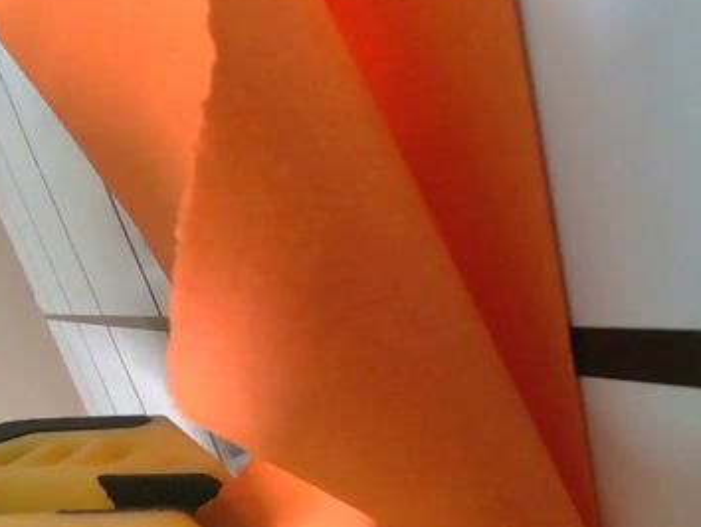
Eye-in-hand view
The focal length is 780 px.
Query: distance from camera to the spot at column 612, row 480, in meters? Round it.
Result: That's 0.06 meters.
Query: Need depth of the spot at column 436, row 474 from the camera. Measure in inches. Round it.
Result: The spot at column 436, row 474 sits about 3 inches away.
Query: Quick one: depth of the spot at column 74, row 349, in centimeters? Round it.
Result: Somewhere near 44 centimeters.
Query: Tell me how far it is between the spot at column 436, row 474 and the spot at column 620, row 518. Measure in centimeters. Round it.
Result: It's about 2 centimeters.
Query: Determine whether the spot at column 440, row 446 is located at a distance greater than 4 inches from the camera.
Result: No
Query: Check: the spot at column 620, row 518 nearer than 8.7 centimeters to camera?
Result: Yes
